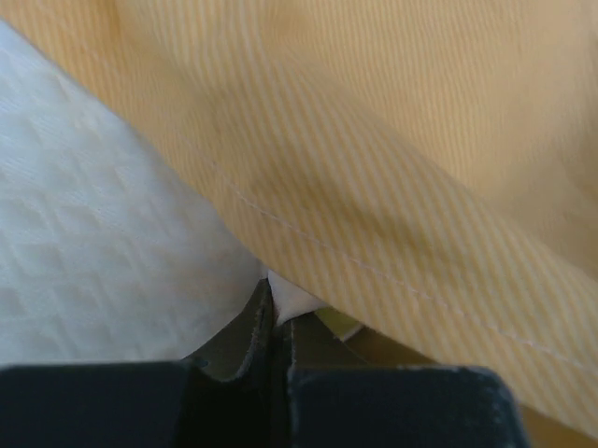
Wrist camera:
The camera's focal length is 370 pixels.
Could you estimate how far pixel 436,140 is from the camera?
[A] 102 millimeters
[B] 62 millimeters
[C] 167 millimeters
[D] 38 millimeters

C

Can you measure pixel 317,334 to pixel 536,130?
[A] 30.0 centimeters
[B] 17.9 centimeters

B

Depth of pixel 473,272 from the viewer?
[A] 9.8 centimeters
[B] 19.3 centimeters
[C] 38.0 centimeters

A

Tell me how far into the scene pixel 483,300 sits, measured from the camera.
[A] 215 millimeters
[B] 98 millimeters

B

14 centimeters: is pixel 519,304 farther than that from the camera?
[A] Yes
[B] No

B

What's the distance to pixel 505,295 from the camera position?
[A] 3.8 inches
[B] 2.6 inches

A

